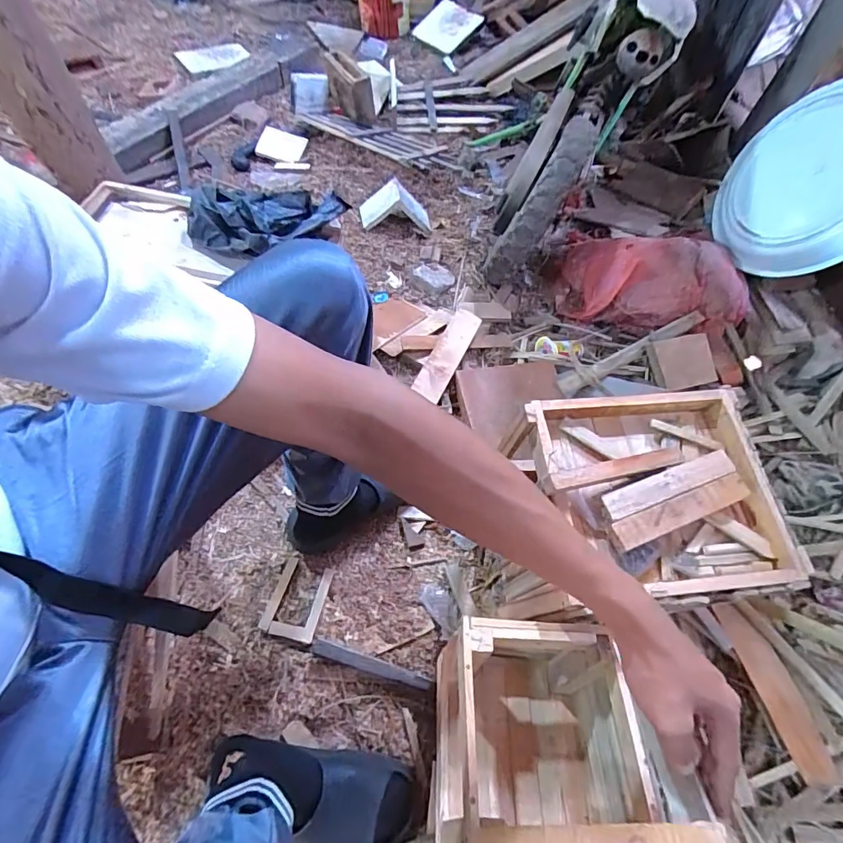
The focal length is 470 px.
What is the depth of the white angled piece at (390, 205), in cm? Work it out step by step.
Edges: (358, 213), (427, 213)
True span ≈ 17.1 cm
Span in pixels = 427 - 358 = 69 px
Depth = focal length * true span / span in pixels = 470 * 17.1 / 69 = 116.5 cm
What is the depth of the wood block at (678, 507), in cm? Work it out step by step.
Edges: (612, 541), (745, 485)
True span ≈ 15.9 cm
Span in pixels = sqrt((745 - 612)^2 + (541 - 485)^2) = 144 px
Depth = focal length * true span / span in pixels = 470 * 15.9 / 144 = 51.9 cm
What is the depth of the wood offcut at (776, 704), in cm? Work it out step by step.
Edges: (729, 603), (828, 786)
True span ≈ 29.3 cm
Span in pixels = sqrt((828 - 729)^2 + (786 - 603)^2) = 208 px
Depth = focal length * true span / span in pixels = 470 * 29.3 / 208 = 66.2 cm
